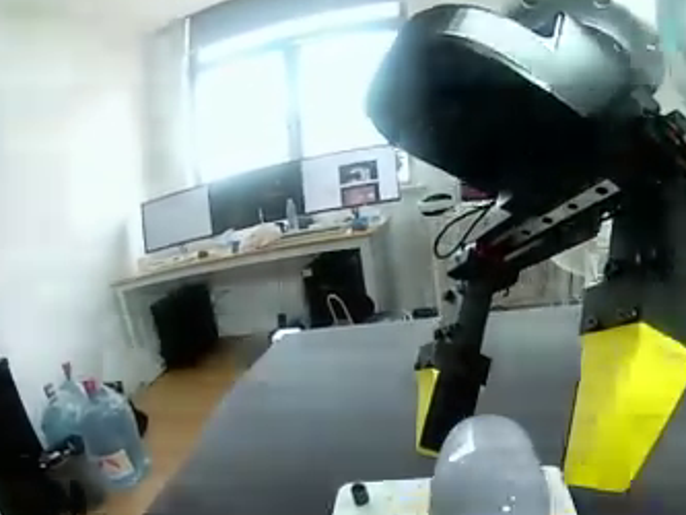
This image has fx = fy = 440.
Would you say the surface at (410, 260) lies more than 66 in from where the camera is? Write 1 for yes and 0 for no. 1
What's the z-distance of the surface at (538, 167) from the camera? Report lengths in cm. About 14.7 cm
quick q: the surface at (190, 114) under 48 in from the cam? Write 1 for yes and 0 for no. 0
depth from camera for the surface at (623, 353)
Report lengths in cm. About 7.4 cm
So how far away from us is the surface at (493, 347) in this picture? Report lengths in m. About 0.477 m
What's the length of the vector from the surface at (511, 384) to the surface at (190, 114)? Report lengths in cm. About 314.4 cm
